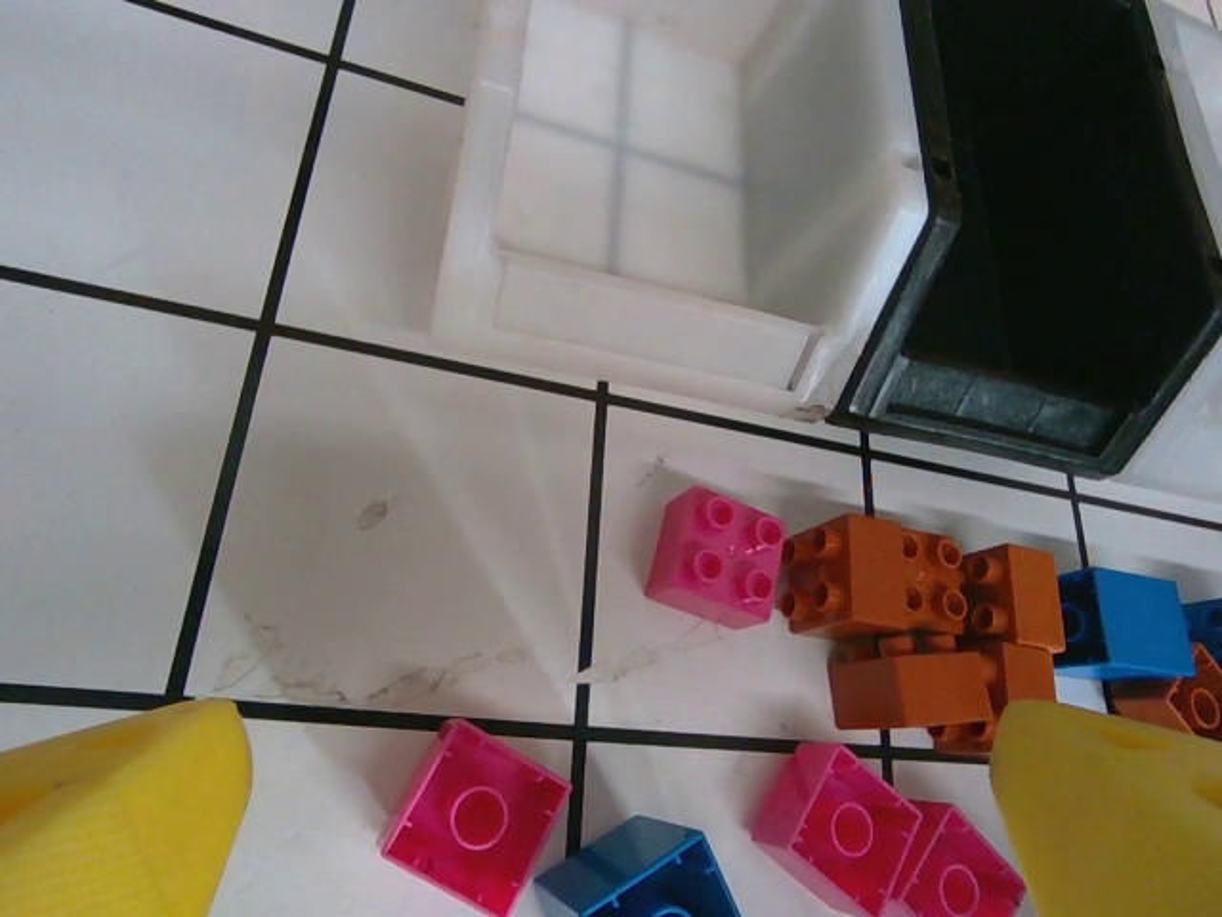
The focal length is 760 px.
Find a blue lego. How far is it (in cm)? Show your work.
Location: (1127, 631)
Opposite edges: (1124, 574), (1124, 677)
Span in the image = 677 − 574 = 103 px
Real span ≈ 3.3 cm
Depth = focal length × real span ÷ span in the image = 760 × 3.3 ÷ 103 = 24.3 cm
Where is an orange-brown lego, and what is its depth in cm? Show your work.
Location: (1012, 593)
Opposite edges: (1010, 544), (1016, 642)
Span in the image = √((1016 − 1010)² + (642 − 544)²) = 98 px
Real span ≈ 3.0 cm
Depth = focal length × real span ÷ span in the image = 760 × 3.0 ÷ 98 = 23.3 cm
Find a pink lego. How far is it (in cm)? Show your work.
Location: (468, 830)
Opposite edges: (412, 782), (538, 852)
Span in the image = √((538 − 412)² + (852 − 782)²) = 144 px
Real span ≈ 3.3 cm
Depth = focal length × real span ÷ span in the image = 760 × 3.3 ÷ 144 = 17.4 cm
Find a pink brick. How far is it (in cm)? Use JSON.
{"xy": [833, 822], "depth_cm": 19.7}
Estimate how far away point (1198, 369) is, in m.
0.25
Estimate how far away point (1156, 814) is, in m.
0.07
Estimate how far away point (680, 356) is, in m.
0.21
